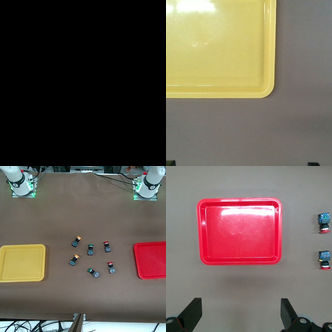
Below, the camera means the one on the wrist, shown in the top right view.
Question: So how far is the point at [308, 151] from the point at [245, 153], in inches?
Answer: Somewhere around 6.9in.

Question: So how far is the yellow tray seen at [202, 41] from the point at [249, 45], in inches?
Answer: Somewhere around 4.6in.

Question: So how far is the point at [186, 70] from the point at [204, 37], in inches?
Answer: Somewhere around 3.8in.

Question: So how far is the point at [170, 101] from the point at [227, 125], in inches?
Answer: Somewhere around 6.4in.

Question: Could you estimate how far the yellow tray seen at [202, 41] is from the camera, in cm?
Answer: 55.5cm.

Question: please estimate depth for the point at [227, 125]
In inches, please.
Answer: I'd say 23.6in.

